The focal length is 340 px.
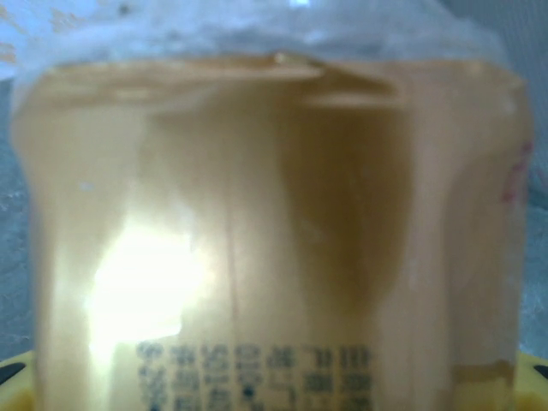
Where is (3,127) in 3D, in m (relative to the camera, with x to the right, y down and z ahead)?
(-0.413, -0.114, 0.500)

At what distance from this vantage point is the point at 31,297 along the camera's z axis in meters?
0.375

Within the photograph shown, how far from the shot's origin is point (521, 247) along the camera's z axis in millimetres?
243

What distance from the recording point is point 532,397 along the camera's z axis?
55 millimetres

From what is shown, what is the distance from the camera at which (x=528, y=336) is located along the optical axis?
0.225 m

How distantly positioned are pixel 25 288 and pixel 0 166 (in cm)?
20.3

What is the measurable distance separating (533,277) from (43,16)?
2.043ft

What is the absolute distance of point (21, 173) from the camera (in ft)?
1.479

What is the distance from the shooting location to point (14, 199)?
43.7 centimetres

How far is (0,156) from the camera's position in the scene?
47.8 centimetres

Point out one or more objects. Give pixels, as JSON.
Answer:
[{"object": "brown-labelled bottle", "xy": [258, 241]}]

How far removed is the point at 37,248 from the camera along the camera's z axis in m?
0.397

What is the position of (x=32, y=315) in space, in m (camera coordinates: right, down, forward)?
(-0.271, 0.124, 0.365)
